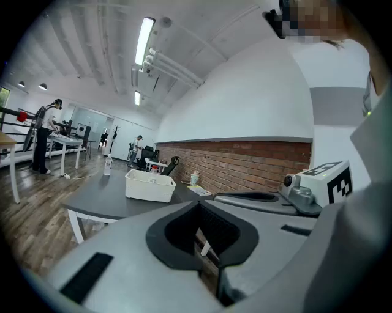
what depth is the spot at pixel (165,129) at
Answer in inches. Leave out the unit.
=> 132.2
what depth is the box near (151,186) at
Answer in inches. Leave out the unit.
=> 22.4
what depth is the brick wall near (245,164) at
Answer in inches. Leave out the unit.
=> 33.1
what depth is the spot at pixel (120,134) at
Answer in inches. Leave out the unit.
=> 157.2
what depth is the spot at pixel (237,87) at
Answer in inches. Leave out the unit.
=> 37.4
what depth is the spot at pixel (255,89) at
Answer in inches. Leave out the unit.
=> 29.1
